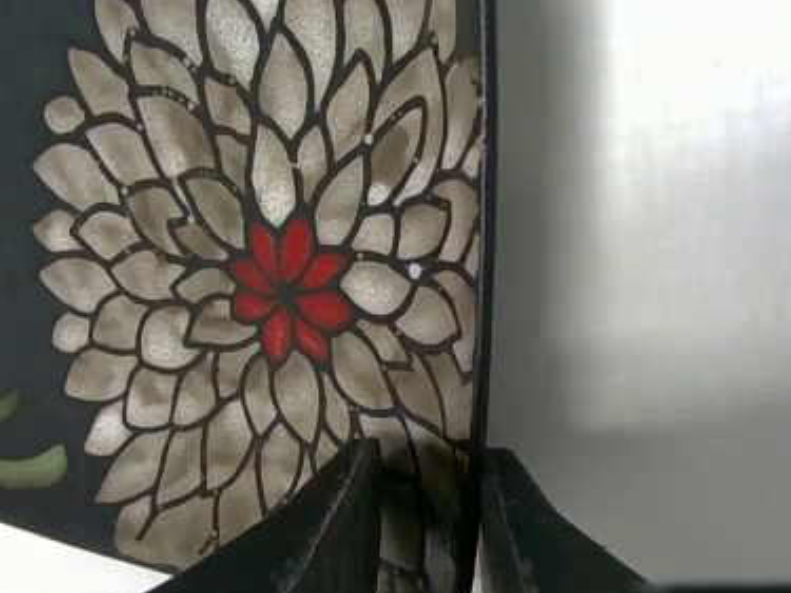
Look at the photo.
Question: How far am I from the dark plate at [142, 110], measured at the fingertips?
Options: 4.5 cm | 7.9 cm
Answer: 7.9 cm

